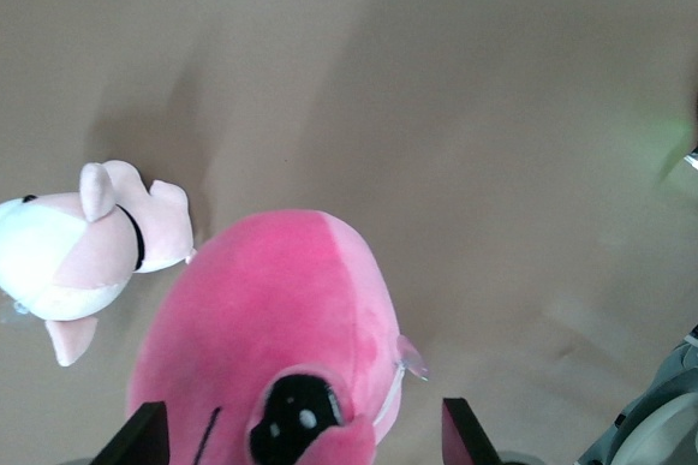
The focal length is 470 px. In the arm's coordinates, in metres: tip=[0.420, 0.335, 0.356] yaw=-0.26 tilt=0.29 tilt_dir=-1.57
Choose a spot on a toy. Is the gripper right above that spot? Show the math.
Toy: at (64, 252)
Spot straight below the gripper: (305, 406)
Offset right in the image: about -0.173 m
Offset up in the image: about -0.022 m (as if seen from straight overhead; perspective puts the point's pixel above the landing spot)
Image right, in the arm's axes = (cos(yaw), sin(yaw)) = (cos(-0.26), sin(-0.26)) = (0.966, -0.257)
Image up, in the arm's axes = (-sin(yaw), cos(yaw)) = (0.257, 0.966)
Move = offset right * image right + offset up * image up = -0.173 * (0.966, -0.257) + (-0.022) * (0.257, 0.966) = (-0.173, 0.023) m
Goal = tip + move = (0.420, 0.335) + (-0.173, 0.023) = (0.247, 0.358) m
Distance to move = sqrt((-0.173)^2 + 0.023^2) = 0.175 m
Lined up (within 0.02 m)? 0.175 >= 0.02, so no
